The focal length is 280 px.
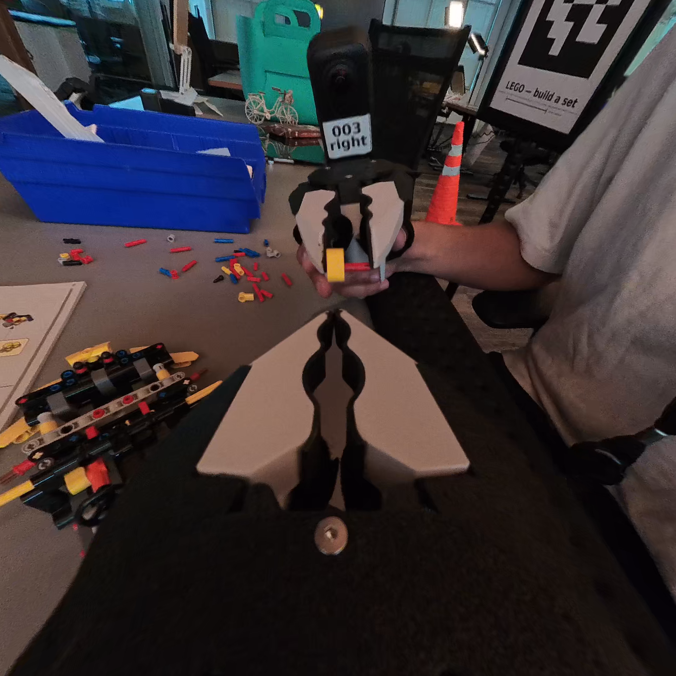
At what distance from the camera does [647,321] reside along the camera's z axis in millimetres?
228

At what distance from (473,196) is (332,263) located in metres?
3.506

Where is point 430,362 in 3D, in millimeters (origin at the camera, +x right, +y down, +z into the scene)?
(82, 22, 252)

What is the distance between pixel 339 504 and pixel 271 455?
0.140 metres

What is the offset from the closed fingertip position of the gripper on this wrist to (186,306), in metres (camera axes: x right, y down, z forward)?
(-0.158, -0.019, 0.142)

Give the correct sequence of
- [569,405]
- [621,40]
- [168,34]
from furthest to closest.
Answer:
[168,34], [621,40], [569,405]

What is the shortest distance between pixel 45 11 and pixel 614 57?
658.5 centimetres

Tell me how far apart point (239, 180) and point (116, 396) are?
290 millimetres

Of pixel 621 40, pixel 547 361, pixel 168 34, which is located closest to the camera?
pixel 547 361

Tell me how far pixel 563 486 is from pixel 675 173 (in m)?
0.263

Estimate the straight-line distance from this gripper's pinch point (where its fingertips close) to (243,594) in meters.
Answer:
0.123

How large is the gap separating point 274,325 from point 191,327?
0.078 meters

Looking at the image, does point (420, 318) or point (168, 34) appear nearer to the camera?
point (420, 318)

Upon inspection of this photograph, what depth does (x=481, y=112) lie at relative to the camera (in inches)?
24.17

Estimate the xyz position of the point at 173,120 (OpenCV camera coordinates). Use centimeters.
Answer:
(-27.0, -35.7, 46.6)

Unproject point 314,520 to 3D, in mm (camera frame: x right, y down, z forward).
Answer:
(-4, 33, 52)

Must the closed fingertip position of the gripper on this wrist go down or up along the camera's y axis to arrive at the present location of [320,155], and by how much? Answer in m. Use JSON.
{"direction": "up", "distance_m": 0.498}

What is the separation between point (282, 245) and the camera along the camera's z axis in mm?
410

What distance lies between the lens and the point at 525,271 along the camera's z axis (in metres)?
0.374

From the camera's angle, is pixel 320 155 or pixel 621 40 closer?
pixel 621 40

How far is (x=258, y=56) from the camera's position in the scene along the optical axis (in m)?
0.946

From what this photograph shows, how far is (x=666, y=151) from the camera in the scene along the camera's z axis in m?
0.241

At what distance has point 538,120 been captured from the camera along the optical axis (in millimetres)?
516

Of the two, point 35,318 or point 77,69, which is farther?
point 77,69

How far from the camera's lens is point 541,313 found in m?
0.398

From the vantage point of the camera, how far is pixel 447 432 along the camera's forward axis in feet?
0.239

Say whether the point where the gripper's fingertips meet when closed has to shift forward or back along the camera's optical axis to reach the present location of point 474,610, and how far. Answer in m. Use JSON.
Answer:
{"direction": "back", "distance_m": 0.111}
